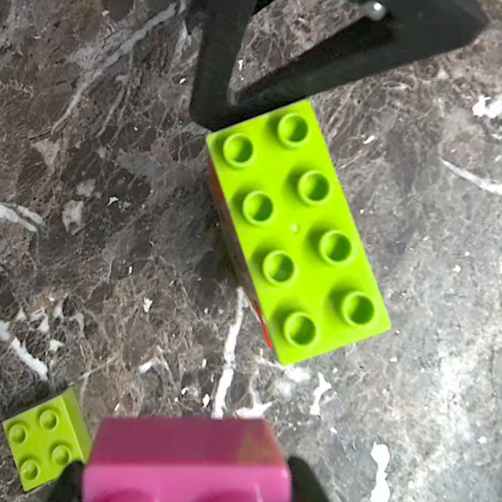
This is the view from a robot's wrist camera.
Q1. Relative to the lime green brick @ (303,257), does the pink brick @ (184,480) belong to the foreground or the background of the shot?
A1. the foreground

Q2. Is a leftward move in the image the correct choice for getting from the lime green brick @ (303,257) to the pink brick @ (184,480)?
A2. yes

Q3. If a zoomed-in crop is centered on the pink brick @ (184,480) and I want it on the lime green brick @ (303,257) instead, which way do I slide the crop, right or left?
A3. right

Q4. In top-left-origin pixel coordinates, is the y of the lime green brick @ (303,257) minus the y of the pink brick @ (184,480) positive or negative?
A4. negative

